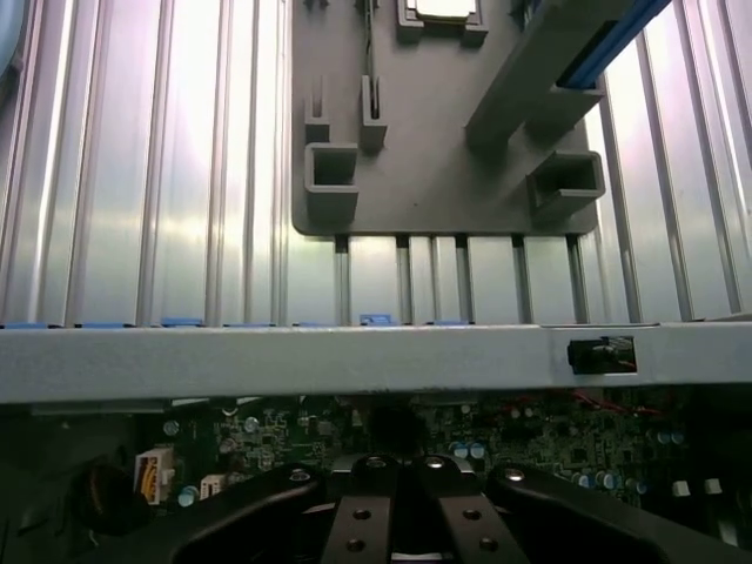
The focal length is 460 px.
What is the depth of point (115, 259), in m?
0.280
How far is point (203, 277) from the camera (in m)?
0.284
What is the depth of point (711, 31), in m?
0.376
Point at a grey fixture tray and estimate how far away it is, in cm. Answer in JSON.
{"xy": [416, 181], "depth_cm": 30.9}
